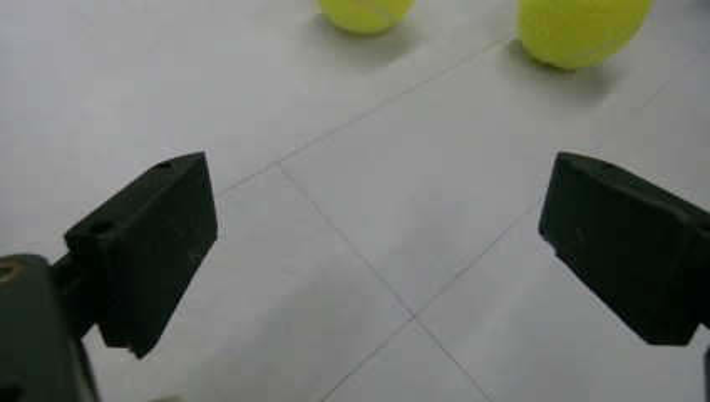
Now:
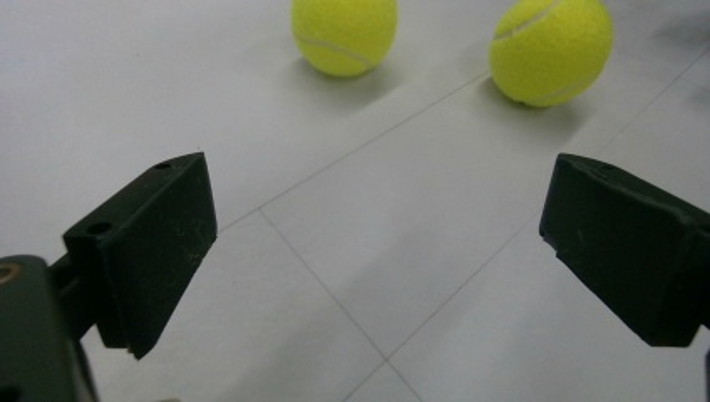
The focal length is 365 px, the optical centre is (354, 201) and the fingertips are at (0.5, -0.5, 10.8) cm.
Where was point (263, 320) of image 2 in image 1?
[285, 274]
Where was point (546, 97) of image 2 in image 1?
[578, 57]
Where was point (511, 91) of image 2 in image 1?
[540, 50]
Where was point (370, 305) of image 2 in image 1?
[396, 262]
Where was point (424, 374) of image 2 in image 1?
[454, 331]
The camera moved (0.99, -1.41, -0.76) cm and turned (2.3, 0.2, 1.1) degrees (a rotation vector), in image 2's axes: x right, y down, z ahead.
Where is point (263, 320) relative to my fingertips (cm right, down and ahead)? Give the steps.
In image 1: (285, 274)
Lens distortion: small
With the camera's turn undone = (285, 274) rotated by (-2.3, -0.2, -1.1) degrees = (285, 291)
Parallax in y = 291 - 320 = -29 px
Pixels from centre = 291 - 201 = 90 px
Depth = (focal length * move down - pixels from centre * move ahead) / parallax = (365 * (-1.41) - 90 * (-0.76)) / (-29) = (-514.65 - (-68.4)) / (-29) = -446.25 / (-29) = 15.4 cm
Right of the camera = (x - centre x) * depth / focal length = (263 - 354) * 15.4 / 365 = -3.8 cm
Down from the camera = (y - centre y) * depth / focal length = (320 - 201) * 15.4 / 365 = 5.0 cm
Offset = (right, down, depth) - fingertips = (-3.8, 5.0, 15.4) - (0.5, -0.5, 10.8) = (-4.3, 5.5, 4.6) cm
Between the fingers? no
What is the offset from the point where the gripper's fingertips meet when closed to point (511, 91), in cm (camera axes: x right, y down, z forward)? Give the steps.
In image 1: (540, 50)
Lens distortion: small
With the camera's turn undone = (540, 50) rotated by (-2.3, -0.2, -1.1) degrees = (533, 64)
Parallax in y = 64 - 91 = -27 px
Pixels from centre = 64 - 201 = -137 px
Depth = (focal length * move down - pixels from centre * move ahead) / parallax = (365 * (-1.41) - (-137) * (-0.76)) / (-27) = (-514.65 - 104.12) / (-27) = -618.77 / (-27) = 22.9 cm
Right of the camera = (x - centre x) * depth / focal length = (511 - 354) * 22.9 / 365 = 9.9 cm
Down from the camera = (y - centre y) * depth / focal length = (91 - 201) * 22.9 / 365 = -6.9 cm
Offset = (right, down, depth) - fingertips = (9.9, -6.9, 22.9) - (0.5, -0.5, 10.8) = (9.4, -6.4, 12.1) cm
Between the fingers? no
